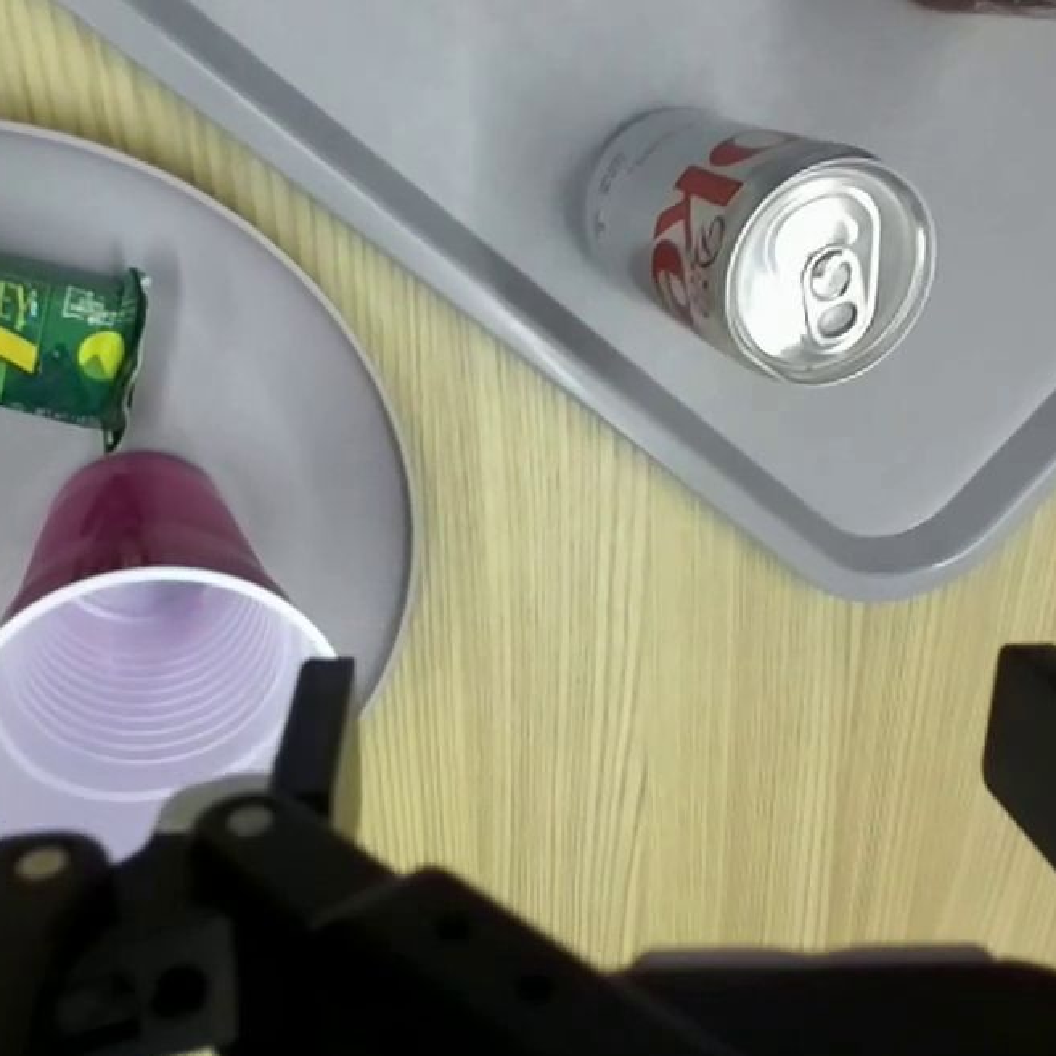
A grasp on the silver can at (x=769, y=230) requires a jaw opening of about 5.5 centimetres.
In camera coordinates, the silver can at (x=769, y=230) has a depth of 27.3 centimetres.
